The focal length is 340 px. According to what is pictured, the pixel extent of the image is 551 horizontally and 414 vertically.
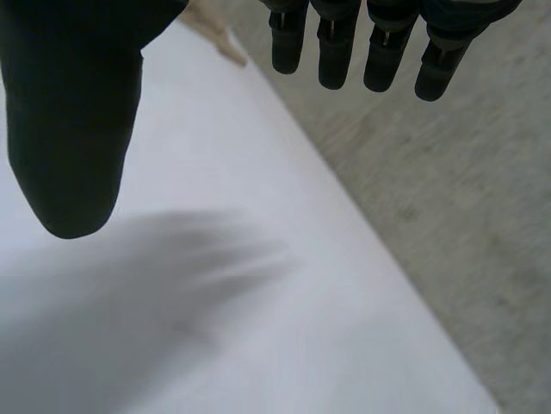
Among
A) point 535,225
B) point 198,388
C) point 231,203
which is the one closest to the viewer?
point 198,388

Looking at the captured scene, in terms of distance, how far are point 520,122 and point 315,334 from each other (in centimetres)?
49.3

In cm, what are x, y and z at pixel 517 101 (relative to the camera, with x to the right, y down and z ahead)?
(39.2, -16.4, 53.6)

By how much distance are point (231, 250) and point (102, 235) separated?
10.7cm

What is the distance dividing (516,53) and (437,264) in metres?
0.365

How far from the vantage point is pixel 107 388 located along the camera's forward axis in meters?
0.156

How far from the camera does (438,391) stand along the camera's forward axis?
417 mm

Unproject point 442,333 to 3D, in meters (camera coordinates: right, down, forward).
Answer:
(0.296, 0.224, 0.584)

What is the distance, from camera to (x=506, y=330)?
54.9 cm

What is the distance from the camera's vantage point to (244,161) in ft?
1.349

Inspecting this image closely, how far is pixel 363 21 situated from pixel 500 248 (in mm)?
486

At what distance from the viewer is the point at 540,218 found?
0.524m

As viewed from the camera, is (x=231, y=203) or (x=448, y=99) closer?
(x=231, y=203)

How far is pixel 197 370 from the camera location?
7.67 inches

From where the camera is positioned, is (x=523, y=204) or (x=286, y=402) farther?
(x=523, y=204)

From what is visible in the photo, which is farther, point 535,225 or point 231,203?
point 535,225

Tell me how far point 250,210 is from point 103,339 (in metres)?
0.202

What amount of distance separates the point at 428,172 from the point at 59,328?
600 millimetres

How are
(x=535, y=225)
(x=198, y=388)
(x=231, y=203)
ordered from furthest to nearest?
(x=535, y=225)
(x=231, y=203)
(x=198, y=388)

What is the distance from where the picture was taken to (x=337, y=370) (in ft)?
0.949

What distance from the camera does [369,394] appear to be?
0.990 feet

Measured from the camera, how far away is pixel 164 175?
28.4 centimetres

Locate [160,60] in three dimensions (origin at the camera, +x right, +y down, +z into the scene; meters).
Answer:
(-0.139, -0.178, 0.420)
